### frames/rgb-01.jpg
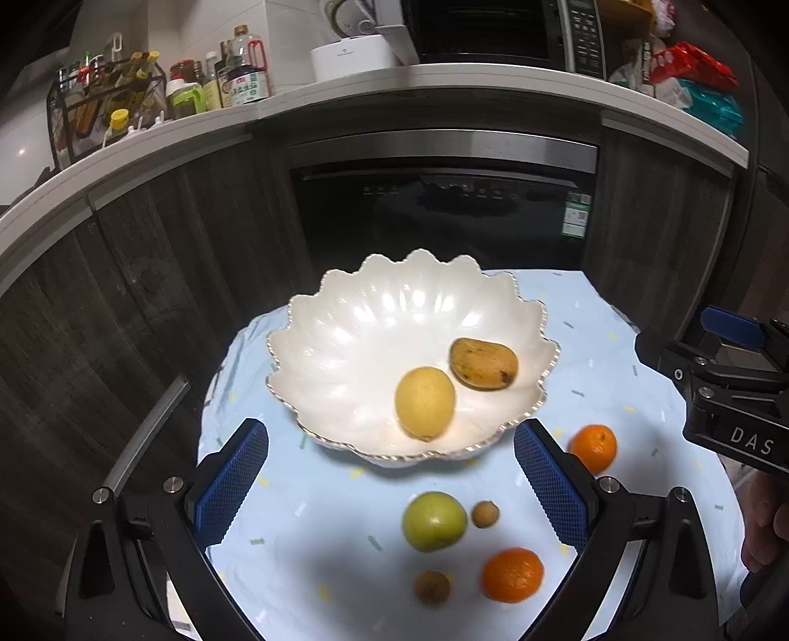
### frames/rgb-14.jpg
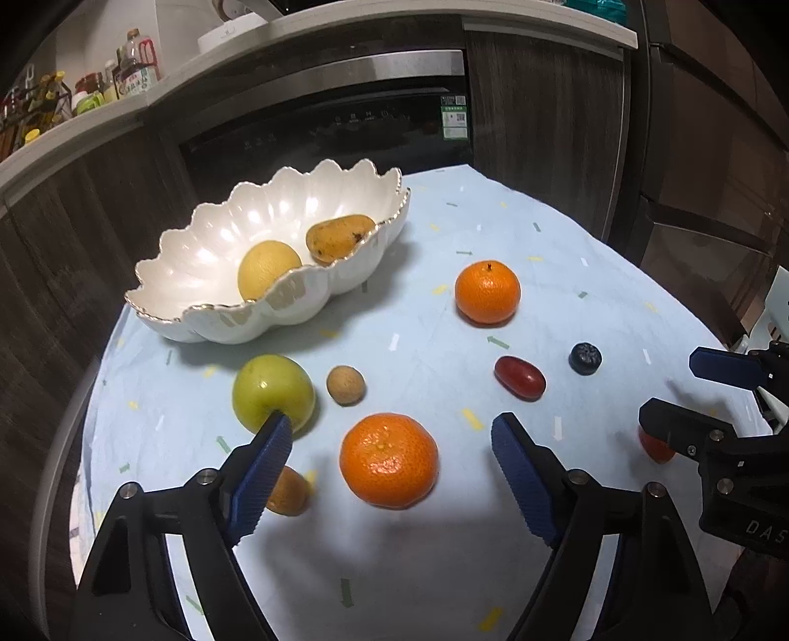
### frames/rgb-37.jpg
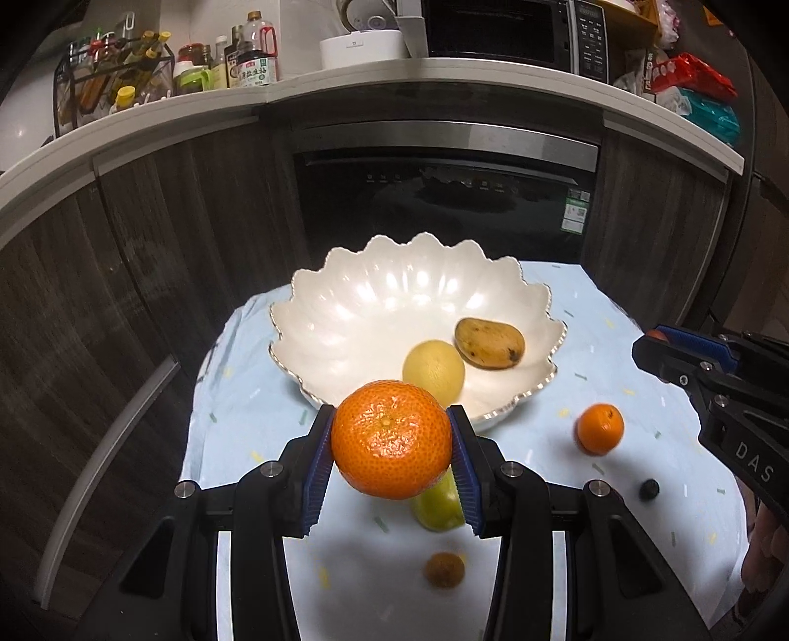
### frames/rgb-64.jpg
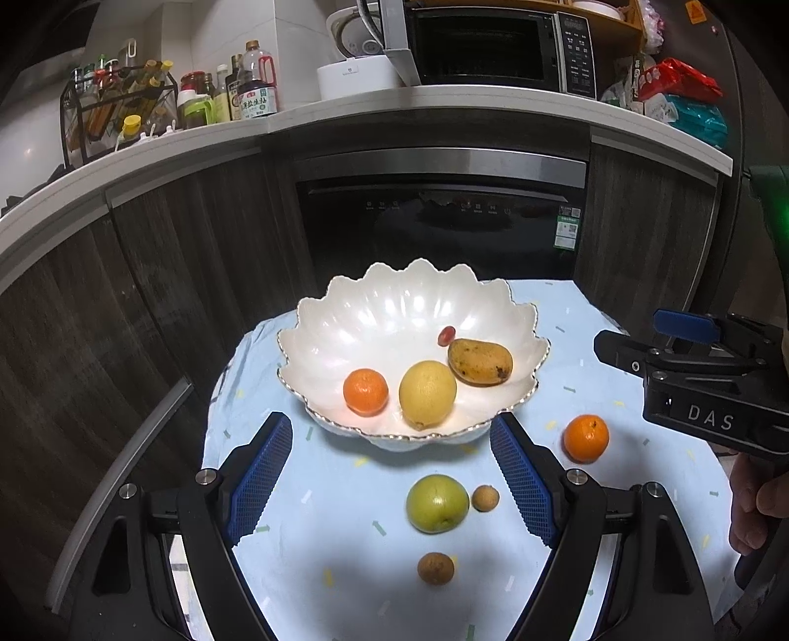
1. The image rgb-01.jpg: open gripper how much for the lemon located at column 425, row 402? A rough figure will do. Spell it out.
Fifty-three millimetres.
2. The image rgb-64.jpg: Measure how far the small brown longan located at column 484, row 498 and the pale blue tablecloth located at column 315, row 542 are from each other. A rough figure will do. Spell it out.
One hundred forty-two millimetres.
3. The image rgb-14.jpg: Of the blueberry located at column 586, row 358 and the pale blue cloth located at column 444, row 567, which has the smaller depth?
The pale blue cloth.
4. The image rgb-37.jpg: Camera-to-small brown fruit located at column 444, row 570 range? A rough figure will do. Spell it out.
One hundred forty-nine millimetres.
